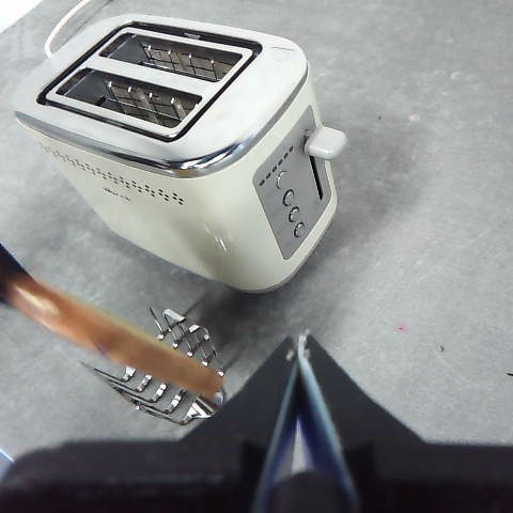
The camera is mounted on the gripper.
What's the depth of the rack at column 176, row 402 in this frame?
The depth is 41.1 centimetres.
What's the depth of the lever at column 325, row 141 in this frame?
The depth is 36.4 centimetres.
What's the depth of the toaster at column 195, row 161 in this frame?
The depth is 31.5 centimetres.
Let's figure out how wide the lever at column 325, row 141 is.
2.8 centimetres
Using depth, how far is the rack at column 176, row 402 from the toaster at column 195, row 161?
About 21.3 centimetres, straight-line.
